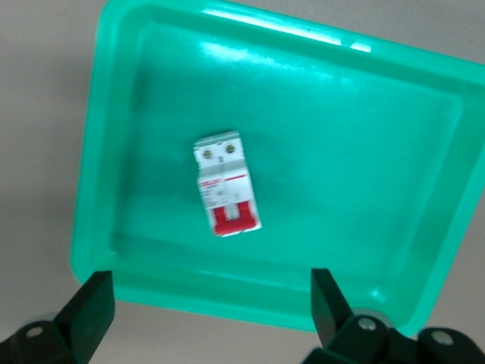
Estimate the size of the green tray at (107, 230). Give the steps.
Actual size ~ 32.5 cm
Edge pixels: (85, 130), (469, 218)
Size in pixels = sqrt((469 - 85)**2 + (218 - 130)**2) = 394 px
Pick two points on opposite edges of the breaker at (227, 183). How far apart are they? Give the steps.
Actual size ~ 3.8 cm
Edge pixels: (199, 191), (250, 178)
Size in pixels = sqrt((250 - 199)**2 + (191 - 178)**2) = 53 px
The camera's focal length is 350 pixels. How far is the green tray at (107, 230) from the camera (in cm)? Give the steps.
Depth = focal length * actual size / size in pixels = 350 * 32.5 / 394 = 28.9 cm
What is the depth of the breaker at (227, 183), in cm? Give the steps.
Depth = focal length * actual size / size in pixels = 350 * 3.8 / 53 = 25.1 cm
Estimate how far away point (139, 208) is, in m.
0.319
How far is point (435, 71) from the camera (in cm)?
26.4
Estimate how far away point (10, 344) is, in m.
0.100
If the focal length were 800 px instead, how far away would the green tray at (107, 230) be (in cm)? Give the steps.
Depth = focal length * actual size / size in pixels = 800 * 32.5 / 394 = 66.0 cm
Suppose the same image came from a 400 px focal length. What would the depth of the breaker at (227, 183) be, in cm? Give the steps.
Depth = focal length * actual size / size in pixels = 400 * 3.8 / 53 = 28.7 cm
